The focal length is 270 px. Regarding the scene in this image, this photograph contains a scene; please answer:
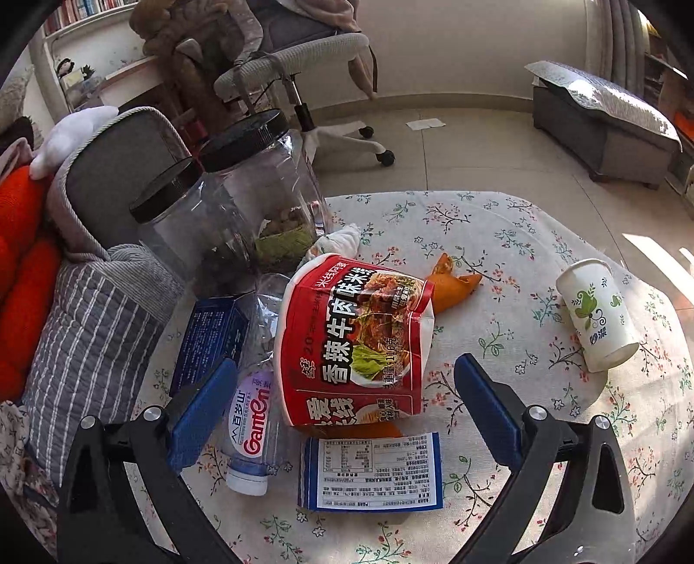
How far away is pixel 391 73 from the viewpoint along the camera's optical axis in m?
1.133

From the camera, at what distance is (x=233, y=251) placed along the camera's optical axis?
0.277m

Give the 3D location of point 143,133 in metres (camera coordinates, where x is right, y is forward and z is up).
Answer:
(-0.294, 0.256, 0.218)

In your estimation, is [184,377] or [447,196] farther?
[447,196]

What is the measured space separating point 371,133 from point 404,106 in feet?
1.436

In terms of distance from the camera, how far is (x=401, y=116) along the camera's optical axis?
3.949 ft

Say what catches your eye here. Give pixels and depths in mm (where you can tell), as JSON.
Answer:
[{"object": "office chair", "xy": [303, 65], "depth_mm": 529}, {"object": "blue-edged flat packet", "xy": [372, 473], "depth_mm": 143}, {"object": "crushed Ganten water bottle", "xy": [251, 416]}, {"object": "floral tablecloth", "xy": [498, 242], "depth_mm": 249}, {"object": "blue box", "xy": [208, 339], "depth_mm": 217}, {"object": "grey bench", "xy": [607, 126]}]

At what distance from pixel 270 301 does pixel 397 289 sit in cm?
10.2

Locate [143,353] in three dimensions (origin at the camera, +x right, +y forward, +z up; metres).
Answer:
(-0.268, 0.269, -0.092)

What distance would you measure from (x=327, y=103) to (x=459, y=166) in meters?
1.021

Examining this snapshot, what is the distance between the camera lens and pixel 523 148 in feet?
2.660

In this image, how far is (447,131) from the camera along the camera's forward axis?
0.995 m

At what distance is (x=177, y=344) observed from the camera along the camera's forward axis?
0.276m

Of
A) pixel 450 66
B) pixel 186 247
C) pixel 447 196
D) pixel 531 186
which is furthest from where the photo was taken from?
pixel 450 66

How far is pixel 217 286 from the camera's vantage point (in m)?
0.293

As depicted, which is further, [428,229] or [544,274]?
[428,229]

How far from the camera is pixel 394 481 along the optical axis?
13.6 centimetres

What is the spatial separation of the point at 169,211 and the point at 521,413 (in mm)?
289
